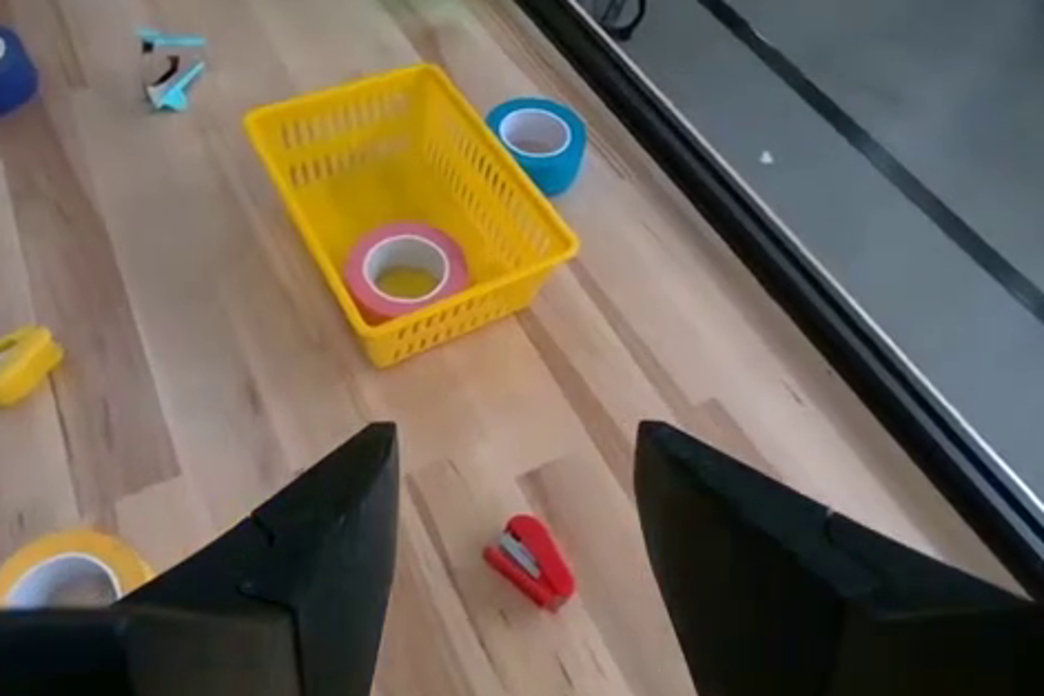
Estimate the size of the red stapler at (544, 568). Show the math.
Actual size: about 3.6 cm
Opposite edges: (504, 533), (573, 592)
Size in the image = sqrt((573 - 504)^2 + (592 - 533)^2) = 91 px
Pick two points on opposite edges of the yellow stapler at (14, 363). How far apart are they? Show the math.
Actual size: about 2.8 cm
Opposite edges: (2, 338), (29, 392)
Size in the image = sqrt((29 - 2)^2 + (392 - 338)^2) = 60 px
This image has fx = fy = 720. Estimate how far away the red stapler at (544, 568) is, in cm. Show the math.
Depth = focal length * actual size / size in the image = 720 * 3.6 / 91 = 28.5 cm
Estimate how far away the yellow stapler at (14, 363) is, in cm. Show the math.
Depth = focal length * actual size / size in the image = 720 * 2.8 / 60 = 33.6 cm
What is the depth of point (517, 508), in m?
0.32
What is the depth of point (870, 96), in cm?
195.7
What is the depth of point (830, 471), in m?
0.34
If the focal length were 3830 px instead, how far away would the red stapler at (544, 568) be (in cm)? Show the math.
Depth = focal length * actual size / size in the image = 3830 * 3.6 / 91 = 151.5 cm
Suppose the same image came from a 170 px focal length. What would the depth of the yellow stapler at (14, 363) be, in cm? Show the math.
Depth = focal length * actual size / size in the image = 170 * 2.8 / 60 = 7.9 cm
